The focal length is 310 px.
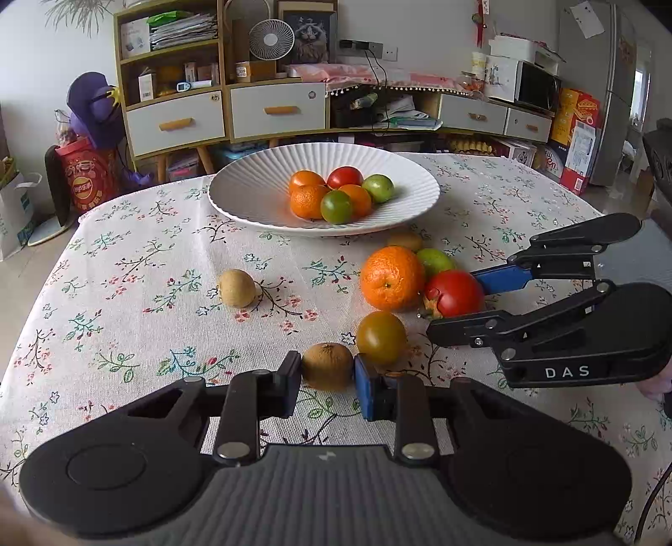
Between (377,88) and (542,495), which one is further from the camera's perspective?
(377,88)

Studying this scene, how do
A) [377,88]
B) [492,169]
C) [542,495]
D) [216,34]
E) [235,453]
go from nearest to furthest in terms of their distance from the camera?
[542,495] → [235,453] → [492,169] → [216,34] → [377,88]

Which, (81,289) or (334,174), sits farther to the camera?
(334,174)

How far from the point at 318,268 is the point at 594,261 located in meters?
0.190

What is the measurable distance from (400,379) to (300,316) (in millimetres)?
110

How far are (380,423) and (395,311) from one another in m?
0.079

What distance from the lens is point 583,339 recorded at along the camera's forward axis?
9.3 centimetres

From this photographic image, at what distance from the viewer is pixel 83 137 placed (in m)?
0.823

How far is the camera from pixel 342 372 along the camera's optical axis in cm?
14.2

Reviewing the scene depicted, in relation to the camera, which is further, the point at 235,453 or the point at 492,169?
the point at 492,169

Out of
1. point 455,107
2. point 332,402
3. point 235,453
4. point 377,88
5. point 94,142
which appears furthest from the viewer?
point 455,107

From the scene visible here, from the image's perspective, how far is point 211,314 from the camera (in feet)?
0.653

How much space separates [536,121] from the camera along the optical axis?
134.3 cm

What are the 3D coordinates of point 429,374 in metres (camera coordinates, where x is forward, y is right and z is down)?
(0.166, 0.058, 0.049)

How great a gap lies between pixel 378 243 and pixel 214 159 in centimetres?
111.3

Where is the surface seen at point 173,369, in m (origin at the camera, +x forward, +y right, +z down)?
(0.163, -0.089, 0.048)

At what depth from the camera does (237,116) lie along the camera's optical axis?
0.980 meters

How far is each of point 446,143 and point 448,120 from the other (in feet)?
0.466

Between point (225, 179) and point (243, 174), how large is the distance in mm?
25

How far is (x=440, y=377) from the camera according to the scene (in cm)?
16.4

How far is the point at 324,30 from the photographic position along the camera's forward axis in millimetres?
1039

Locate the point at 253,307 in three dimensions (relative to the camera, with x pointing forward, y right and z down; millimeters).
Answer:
(206, -49, 13)

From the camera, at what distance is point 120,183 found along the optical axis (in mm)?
1063
